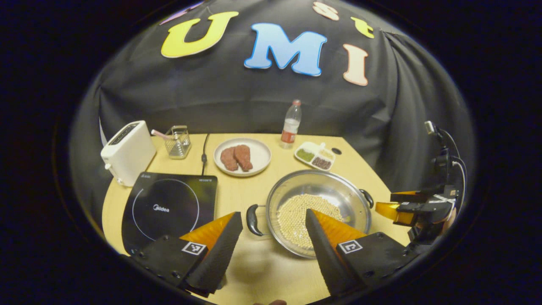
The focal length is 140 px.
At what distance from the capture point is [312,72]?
45.1cm

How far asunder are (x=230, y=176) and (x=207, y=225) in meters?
0.30

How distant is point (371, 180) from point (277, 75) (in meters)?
0.62

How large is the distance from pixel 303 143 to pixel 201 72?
0.55m

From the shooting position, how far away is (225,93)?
0.47 metres

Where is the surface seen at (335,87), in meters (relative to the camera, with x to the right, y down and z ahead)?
(0.299, -0.346, 0.503)

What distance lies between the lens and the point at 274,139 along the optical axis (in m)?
0.61

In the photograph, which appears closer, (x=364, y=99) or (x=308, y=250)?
(x=308, y=250)

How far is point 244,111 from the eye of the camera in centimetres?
53.7

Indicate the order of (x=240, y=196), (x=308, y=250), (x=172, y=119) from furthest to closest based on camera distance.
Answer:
(x=172, y=119), (x=240, y=196), (x=308, y=250)

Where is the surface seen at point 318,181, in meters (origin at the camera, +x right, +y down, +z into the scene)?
(0.137, 0.090, 0.363)

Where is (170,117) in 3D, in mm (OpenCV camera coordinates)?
(-456, -188, 469)

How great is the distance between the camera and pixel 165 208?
0.22m

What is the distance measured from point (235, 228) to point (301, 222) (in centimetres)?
22.8

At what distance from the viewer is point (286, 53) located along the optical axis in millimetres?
388

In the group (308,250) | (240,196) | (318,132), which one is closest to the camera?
(308,250)

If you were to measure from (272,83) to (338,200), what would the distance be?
0.52 metres

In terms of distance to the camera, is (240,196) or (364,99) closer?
(240,196)

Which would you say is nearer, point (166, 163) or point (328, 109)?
point (166, 163)

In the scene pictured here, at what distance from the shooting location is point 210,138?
0.56 meters

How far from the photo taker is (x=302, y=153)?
524 mm

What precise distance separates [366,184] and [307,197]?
0.27 meters

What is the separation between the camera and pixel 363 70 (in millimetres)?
429
